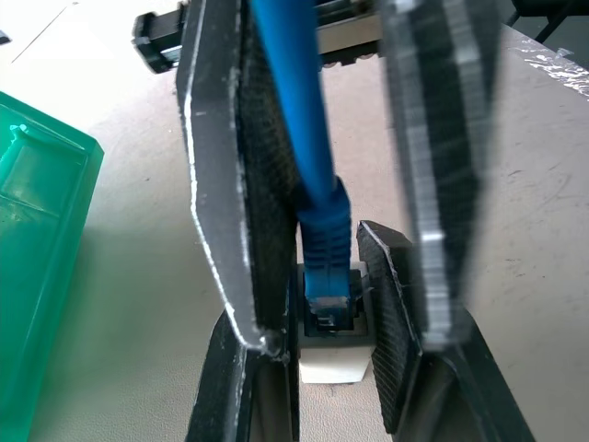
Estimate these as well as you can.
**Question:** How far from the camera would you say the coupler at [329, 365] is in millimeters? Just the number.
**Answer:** 87

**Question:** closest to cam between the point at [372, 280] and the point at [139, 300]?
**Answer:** point at [372, 280]

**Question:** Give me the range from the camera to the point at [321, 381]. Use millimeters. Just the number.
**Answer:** 97

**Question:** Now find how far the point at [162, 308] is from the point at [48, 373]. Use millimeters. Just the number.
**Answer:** 41

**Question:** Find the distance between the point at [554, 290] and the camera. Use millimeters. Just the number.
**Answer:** 111

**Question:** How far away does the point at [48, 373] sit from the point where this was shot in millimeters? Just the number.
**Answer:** 116

